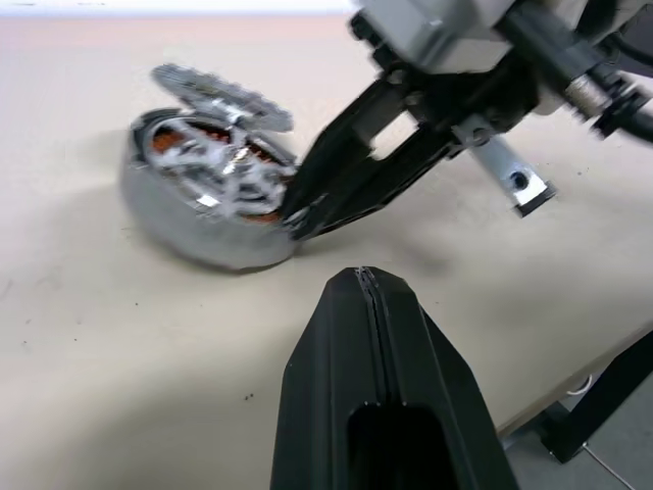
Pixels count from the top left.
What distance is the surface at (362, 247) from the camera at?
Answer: Roughly 20.9 centimetres.
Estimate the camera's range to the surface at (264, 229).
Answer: 16.8 centimetres or so.
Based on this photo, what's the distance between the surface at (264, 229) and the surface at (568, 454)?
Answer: About 98.4 centimetres.
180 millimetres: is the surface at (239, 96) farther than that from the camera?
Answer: yes
